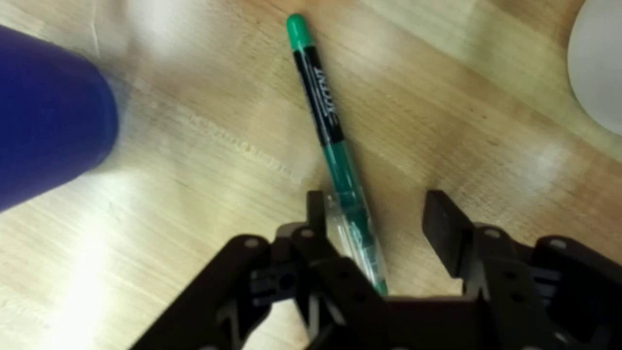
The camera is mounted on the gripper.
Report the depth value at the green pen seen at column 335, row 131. It's 16 centimeters away.
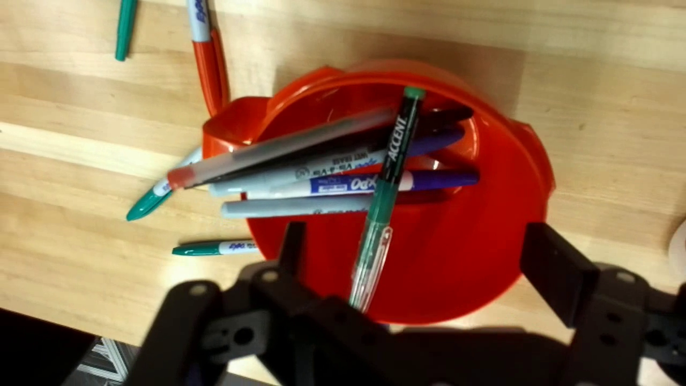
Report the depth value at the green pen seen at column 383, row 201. It's 18 centimeters away.
